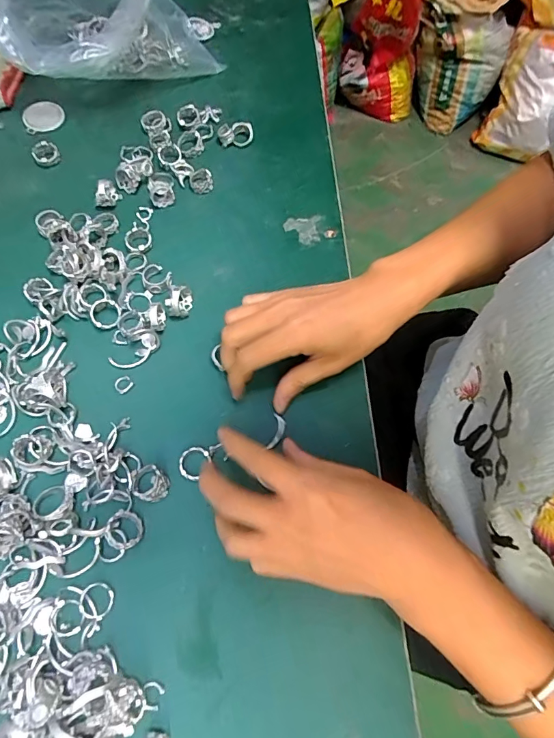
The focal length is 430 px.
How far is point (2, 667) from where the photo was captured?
0.783ft

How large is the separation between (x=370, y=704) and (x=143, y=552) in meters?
0.159

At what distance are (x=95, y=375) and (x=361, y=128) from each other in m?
1.645

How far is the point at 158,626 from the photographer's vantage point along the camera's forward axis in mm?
256

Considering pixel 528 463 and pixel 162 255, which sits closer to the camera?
pixel 528 463

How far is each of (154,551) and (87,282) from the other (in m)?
0.216

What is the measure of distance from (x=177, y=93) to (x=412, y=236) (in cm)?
108.0

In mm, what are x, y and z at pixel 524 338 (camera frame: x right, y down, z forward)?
(115, -14, 208)

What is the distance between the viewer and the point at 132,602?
259mm

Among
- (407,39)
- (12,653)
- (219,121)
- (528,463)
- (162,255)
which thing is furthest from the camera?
(407,39)

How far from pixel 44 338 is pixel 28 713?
0.236 meters

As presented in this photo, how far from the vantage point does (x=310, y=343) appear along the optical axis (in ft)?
0.916

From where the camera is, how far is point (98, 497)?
0.919 feet

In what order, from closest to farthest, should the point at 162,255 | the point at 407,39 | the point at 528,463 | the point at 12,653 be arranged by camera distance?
the point at 528,463 → the point at 12,653 → the point at 162,255 → the point at 407,39

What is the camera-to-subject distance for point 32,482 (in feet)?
0.920

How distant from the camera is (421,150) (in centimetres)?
158.5

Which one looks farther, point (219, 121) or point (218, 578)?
point (219, 121)

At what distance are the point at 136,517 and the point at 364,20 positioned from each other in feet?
5.494

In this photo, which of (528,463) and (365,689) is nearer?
(528,463)

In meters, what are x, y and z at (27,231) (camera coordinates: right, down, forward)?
(-0.225, -0.124, 0.375)

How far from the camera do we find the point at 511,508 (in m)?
0.207

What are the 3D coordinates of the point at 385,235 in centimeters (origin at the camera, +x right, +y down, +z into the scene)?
(33.4, -41.6, 137.0)

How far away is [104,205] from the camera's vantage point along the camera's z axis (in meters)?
0.382
